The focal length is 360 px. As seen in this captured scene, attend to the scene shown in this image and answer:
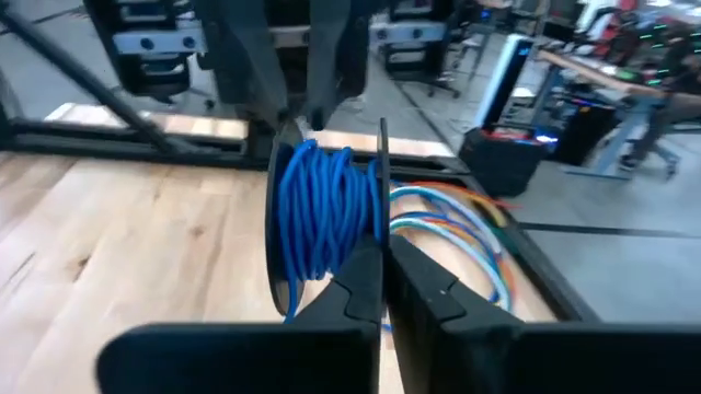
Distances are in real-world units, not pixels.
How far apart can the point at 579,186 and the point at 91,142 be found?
9.816 ft

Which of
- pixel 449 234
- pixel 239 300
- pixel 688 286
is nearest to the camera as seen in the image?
pixel 239 300

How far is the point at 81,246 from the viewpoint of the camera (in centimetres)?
38.1

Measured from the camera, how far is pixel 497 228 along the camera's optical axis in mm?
550

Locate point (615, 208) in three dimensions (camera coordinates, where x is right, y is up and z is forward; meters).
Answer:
(1.854, -0.106, 2.434)

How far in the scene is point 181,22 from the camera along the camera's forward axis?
176 mm

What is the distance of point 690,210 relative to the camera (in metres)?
2.62

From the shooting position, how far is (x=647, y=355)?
0.03 m

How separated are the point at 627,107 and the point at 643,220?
0.90 m

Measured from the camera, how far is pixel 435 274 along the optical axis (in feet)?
0.25

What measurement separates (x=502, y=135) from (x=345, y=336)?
7.675 ft

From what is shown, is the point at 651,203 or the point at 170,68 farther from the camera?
the point at 651,203

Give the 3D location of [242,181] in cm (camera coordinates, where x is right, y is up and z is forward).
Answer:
(-16.4, 1.9, 54.2)

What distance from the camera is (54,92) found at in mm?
2324

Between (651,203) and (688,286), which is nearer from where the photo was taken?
(688,286)

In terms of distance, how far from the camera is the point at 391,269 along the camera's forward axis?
8.8 centimetres

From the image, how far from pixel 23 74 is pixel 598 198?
13.762 ft

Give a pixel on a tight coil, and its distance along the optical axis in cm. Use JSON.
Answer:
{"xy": [323, 213], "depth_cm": 11.2}
